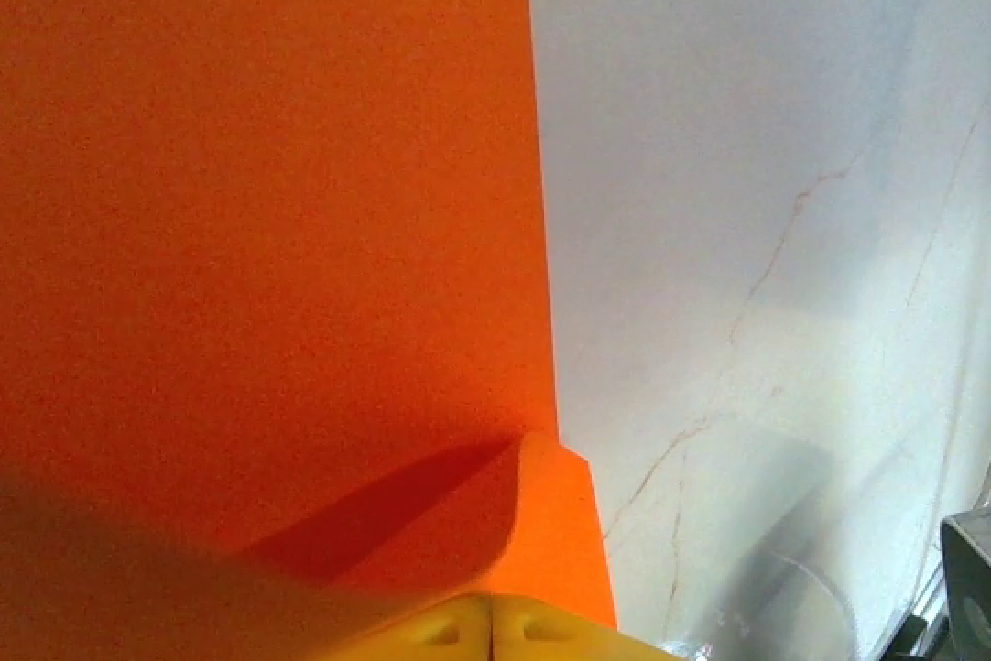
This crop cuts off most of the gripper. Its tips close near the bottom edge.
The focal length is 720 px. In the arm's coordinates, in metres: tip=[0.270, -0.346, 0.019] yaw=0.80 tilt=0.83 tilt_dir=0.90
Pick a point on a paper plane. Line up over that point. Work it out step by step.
Paper plane: at (224, 257)
Where the gripper would land: (476, 621)
Gap right in the image ≈ -0.027 m
Gap up in the image ≈ 0.054 m
Image right, in the arm's axes = (cos(yaw), sin(yaw)) = (cos(0.80), sin(0.80)) = (0.697, 0.717)
Image up, in the arm's axes = (-sin(yaw), cos(yaw)) = (-0.717, 0.697)
Move = gap right · image right + gap up · image up = -0.027 · (0.697, 0.717) + 0.054 · (-0.717, 0.697) = (-0.058, 0.018) m
Target = tip + move = (0.270, -0.346) + (-0.058, 0.018) = (0.212, -0.328) m
Length of the move = √((-0.058)² + 0.018²) = 0.061 m
Lined up already (within 0.02 m)? 0.061 ≥ 0.02, so no
